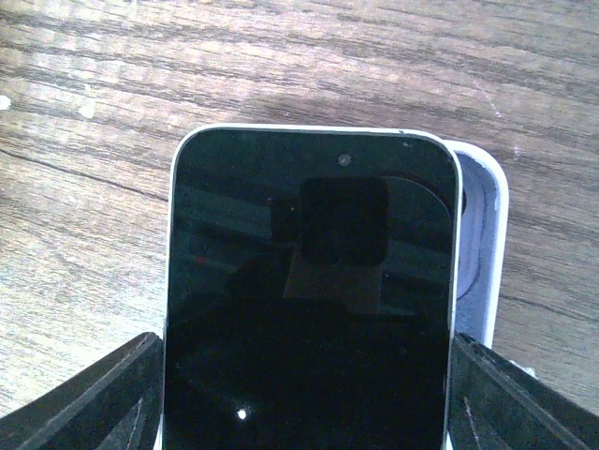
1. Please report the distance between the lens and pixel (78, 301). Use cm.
Looking through the camera, pixel (78, 301) is about 12.7 cm away.
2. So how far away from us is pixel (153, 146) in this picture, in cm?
Pixel (153, 146) is at a depth of 11.9 cm.
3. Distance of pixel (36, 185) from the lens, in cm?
The distance between the lens and pixel (36, 185) is 12.7 cm.
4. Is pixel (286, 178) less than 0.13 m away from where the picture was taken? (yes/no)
Yes.
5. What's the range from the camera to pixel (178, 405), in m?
The range from the camera to pixel (178, 405) is 0.090 m.
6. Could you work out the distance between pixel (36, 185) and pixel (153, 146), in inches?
The real-world distance between pixel (36, 185) and pixel (153, 146) is approximately 1.8 in.
